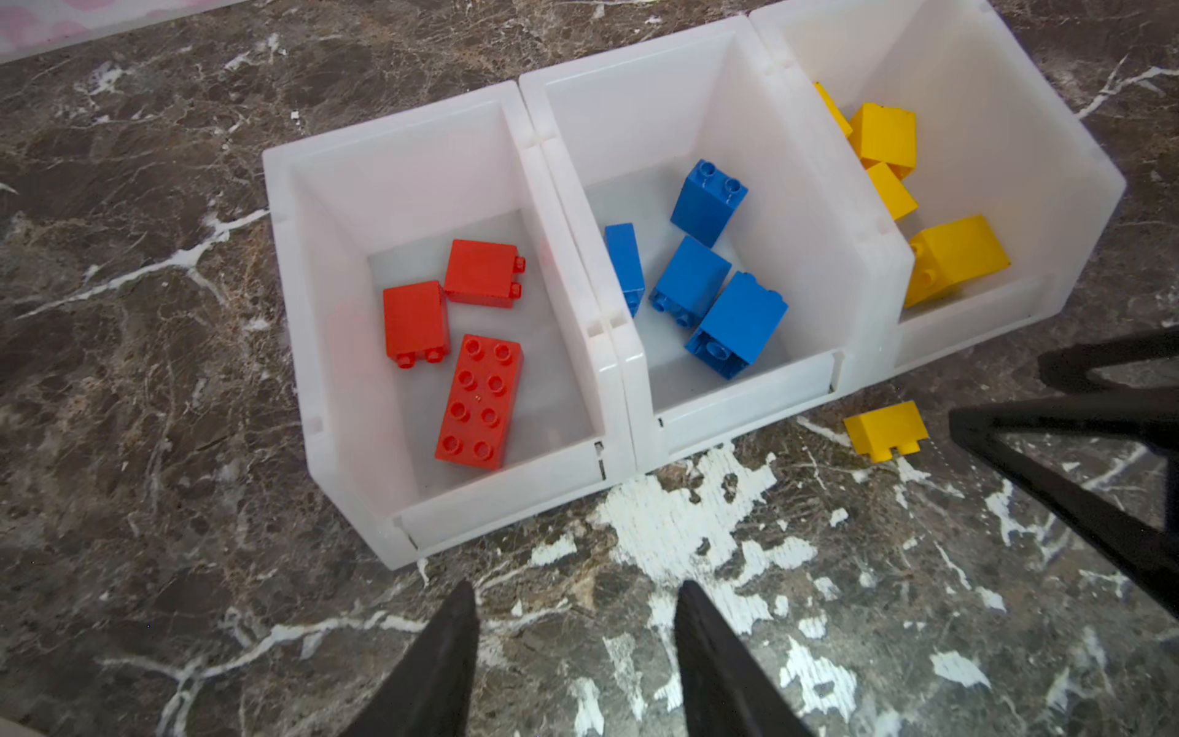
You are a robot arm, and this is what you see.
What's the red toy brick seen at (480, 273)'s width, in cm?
3.8 cm

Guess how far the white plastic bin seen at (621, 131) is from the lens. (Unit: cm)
I'd say 23.7 cm.

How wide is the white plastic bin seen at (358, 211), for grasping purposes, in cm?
My estimate is 11.9 cm.

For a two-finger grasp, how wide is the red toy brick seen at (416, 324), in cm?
3.4 cm

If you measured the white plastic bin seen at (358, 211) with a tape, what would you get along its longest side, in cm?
Looks like 18.3 cm.

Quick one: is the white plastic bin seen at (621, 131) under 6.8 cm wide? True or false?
False

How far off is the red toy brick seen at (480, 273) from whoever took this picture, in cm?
It's 23.9 cm away.

